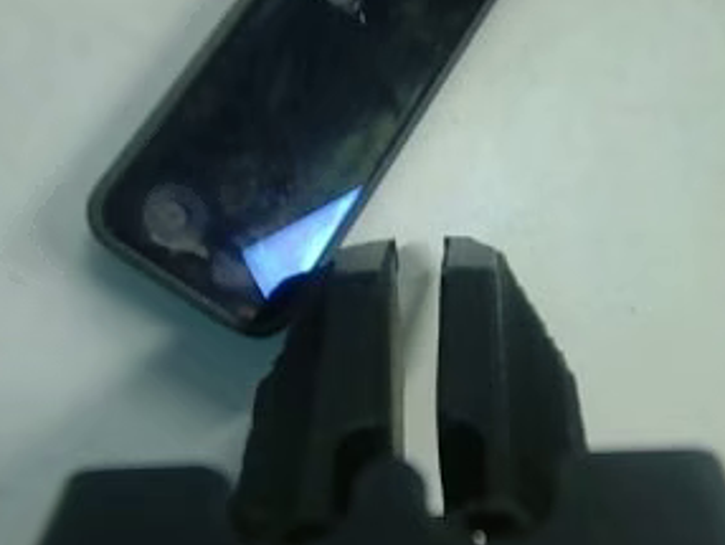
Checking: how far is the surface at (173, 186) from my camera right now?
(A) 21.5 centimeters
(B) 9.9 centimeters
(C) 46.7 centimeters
B
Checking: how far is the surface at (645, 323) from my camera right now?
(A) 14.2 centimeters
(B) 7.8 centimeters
A
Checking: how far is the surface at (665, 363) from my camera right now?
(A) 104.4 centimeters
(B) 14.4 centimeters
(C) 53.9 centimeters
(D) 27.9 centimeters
B
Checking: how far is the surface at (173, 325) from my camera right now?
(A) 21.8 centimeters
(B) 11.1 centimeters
B
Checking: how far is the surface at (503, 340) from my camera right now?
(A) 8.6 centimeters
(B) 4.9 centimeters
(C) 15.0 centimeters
A
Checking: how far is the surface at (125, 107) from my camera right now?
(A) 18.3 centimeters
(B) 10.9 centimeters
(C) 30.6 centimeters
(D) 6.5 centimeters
B
